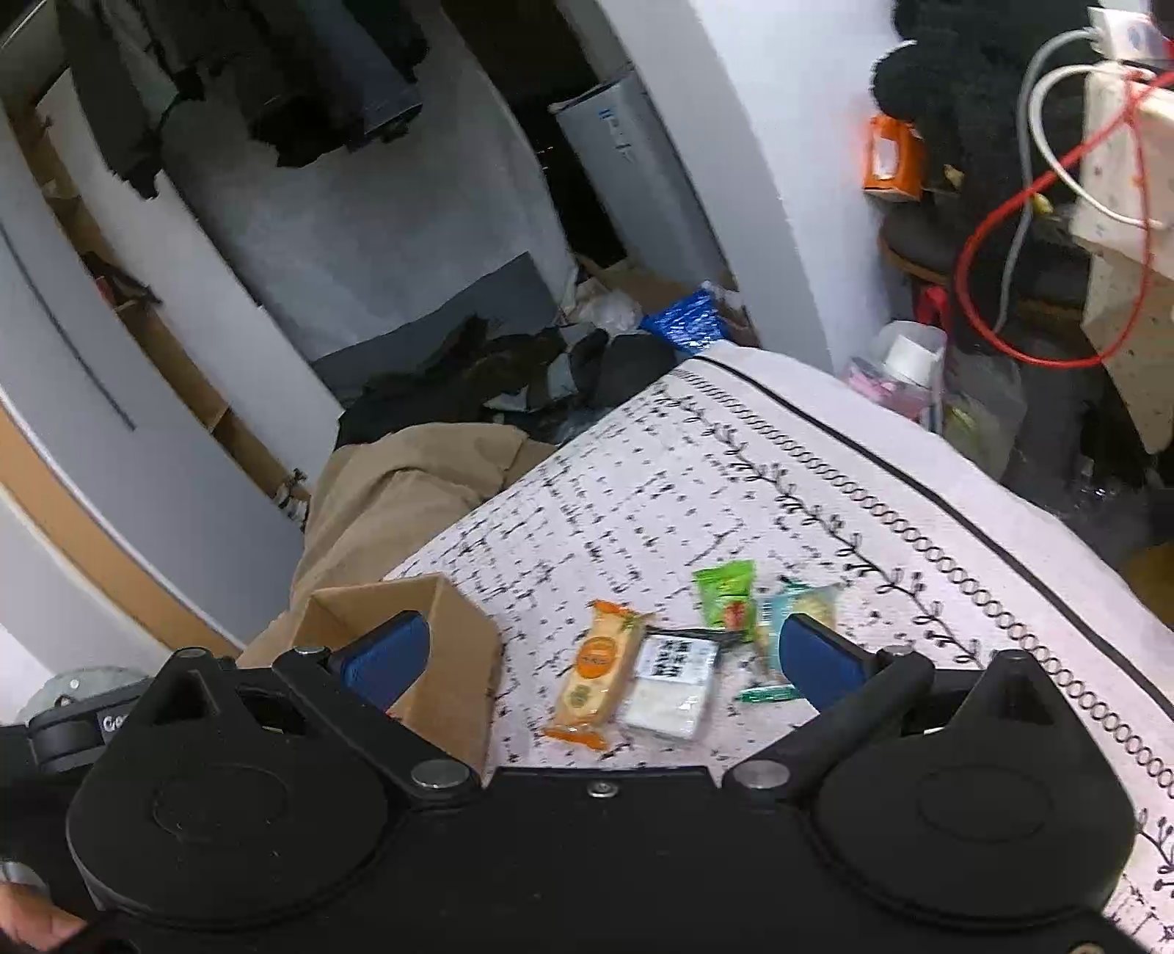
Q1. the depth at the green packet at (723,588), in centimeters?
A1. The green packet at (723,588) lies at roughly 32.4 cm from the camera.

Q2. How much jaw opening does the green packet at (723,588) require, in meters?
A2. In reality, the green packet at (723,588) is 0.033 m wide.

